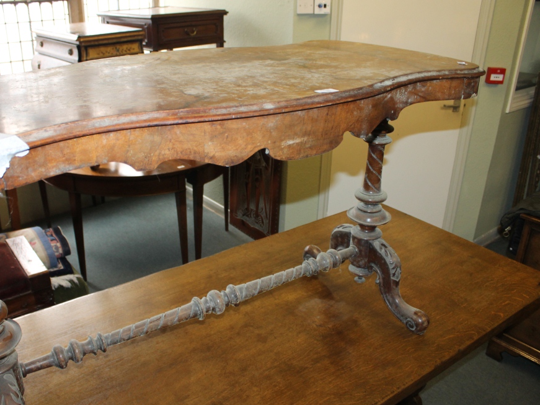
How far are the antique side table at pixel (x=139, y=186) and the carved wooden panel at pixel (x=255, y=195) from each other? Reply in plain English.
approx 3.0 feet
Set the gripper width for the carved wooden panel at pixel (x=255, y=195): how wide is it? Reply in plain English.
I'd put it at 0.9 feet.
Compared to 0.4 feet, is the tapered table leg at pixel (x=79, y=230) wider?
No.
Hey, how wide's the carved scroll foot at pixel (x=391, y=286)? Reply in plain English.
The carved scroll foot at pixel (x=391, y=286): about 0.3 feet.
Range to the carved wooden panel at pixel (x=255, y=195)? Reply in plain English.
Somewhere near 12.8 feet.
